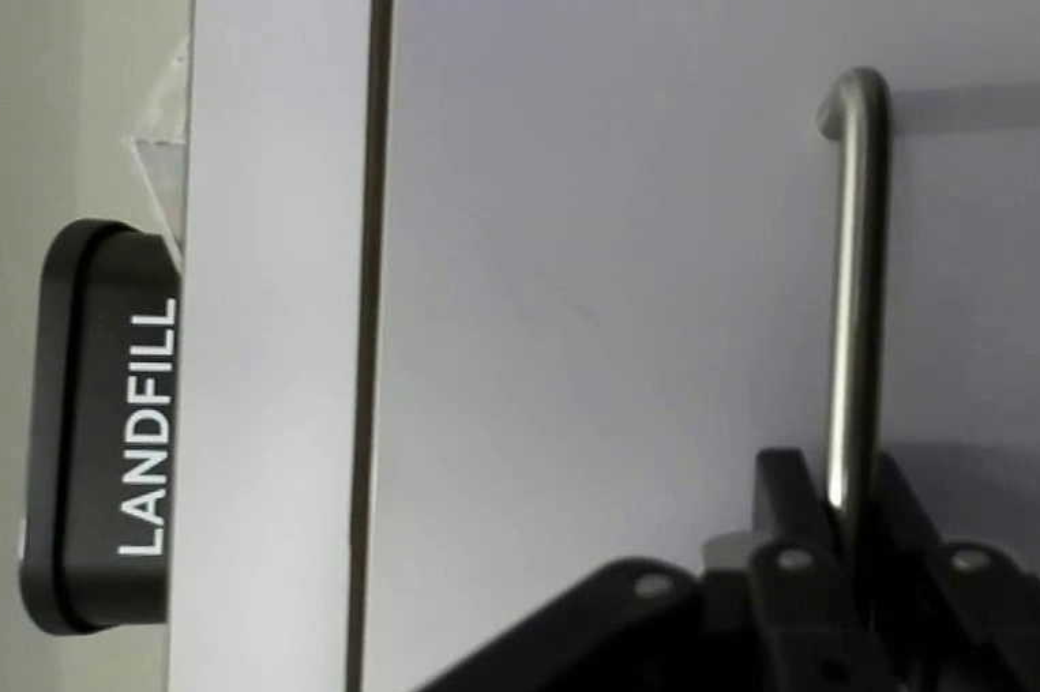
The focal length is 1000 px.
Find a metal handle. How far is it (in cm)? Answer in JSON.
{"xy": [853, 112], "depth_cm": 15.6}
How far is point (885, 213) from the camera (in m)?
0.155
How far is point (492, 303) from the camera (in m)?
0.174
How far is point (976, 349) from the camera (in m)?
0.171
